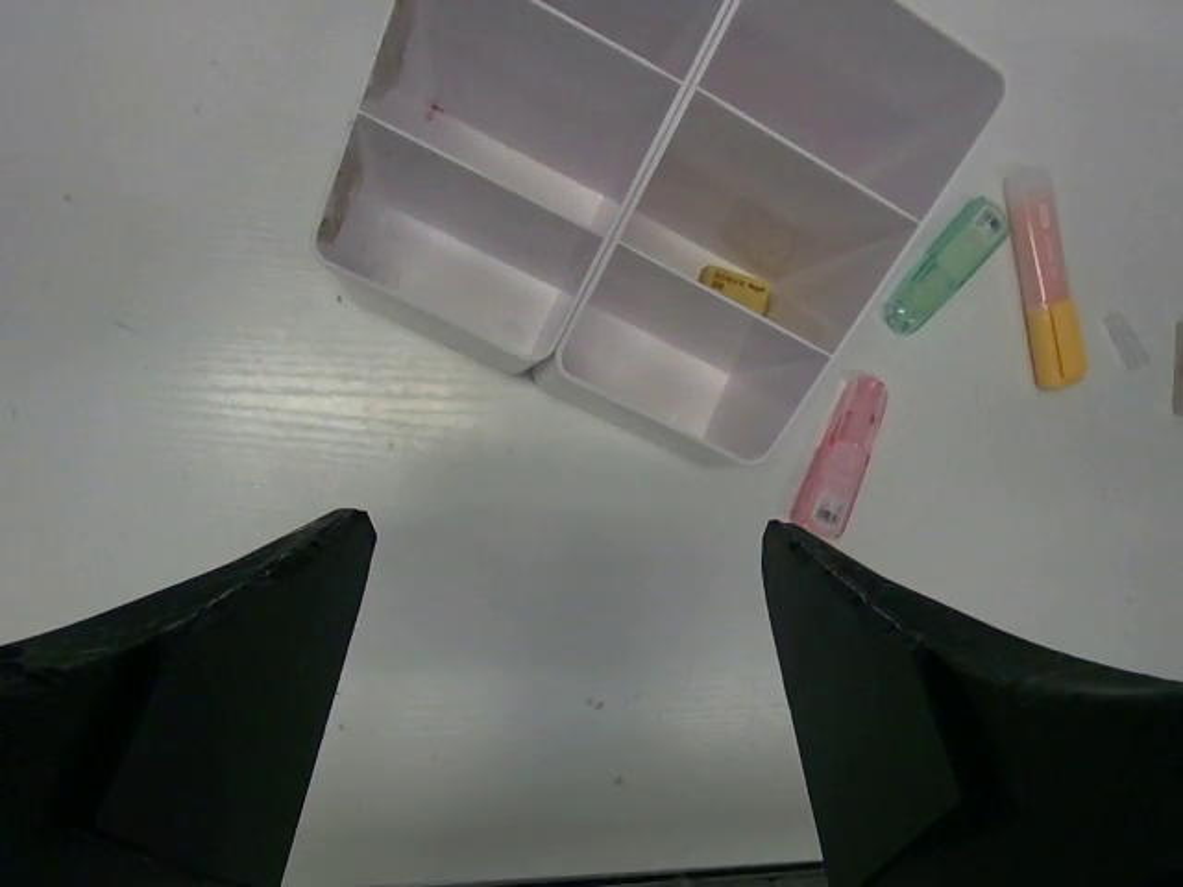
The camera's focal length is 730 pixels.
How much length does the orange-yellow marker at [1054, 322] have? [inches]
4.7 in
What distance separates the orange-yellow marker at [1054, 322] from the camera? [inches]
14.9 in
